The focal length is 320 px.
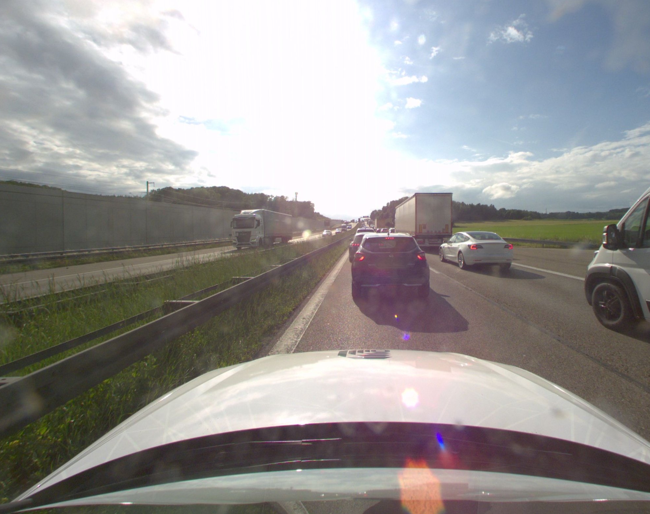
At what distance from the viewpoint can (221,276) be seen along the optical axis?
563 cm

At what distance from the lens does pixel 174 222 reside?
145 feet

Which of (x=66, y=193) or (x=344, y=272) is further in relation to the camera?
(x=66, y=193)

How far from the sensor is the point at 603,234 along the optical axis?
165 inches

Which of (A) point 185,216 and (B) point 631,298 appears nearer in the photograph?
(B) point 631,298

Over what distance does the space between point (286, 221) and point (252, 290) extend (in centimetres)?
3963

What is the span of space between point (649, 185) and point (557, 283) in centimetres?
517

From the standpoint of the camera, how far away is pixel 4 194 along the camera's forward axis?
962 inches

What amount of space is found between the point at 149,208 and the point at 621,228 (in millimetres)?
42996

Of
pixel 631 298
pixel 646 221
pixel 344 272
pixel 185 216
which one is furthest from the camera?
pixel 185 216

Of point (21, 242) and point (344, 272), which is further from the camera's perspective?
point (21, 242)

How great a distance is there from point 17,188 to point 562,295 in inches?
1314

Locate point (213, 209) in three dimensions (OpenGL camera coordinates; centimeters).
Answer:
(-1817, 789, -5468)

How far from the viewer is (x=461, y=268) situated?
11734 millimetres

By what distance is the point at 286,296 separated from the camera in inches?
239

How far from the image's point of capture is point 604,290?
14.8 ft

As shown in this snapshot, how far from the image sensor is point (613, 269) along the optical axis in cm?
427

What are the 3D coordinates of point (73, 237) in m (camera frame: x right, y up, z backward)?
(-21.30, 1.77, -29.90)

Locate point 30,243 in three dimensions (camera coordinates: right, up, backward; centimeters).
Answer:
(-2164, 112, -2627)

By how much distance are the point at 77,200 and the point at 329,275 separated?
1148 inches

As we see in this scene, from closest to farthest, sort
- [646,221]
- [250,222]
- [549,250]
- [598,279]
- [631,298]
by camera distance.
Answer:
[646,221], [631,298], [598,279], [549,250], [250,222]

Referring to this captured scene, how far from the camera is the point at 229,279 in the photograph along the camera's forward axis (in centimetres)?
548

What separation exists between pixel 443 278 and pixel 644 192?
5.90 meters
